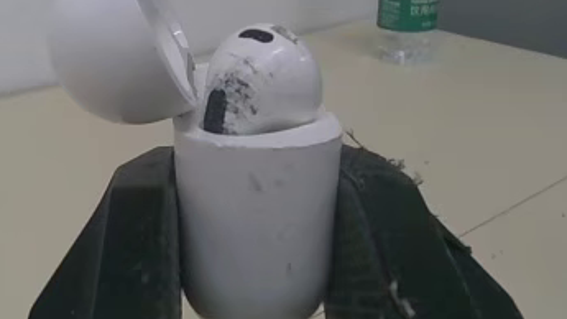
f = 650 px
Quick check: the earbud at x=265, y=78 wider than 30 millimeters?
no
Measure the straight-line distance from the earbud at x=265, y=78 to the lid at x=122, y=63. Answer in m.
approx. 0.017 meters
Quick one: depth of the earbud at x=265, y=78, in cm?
approx. 7.6 centimeters
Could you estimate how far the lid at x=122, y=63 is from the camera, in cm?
approx. 7.2 centimeters
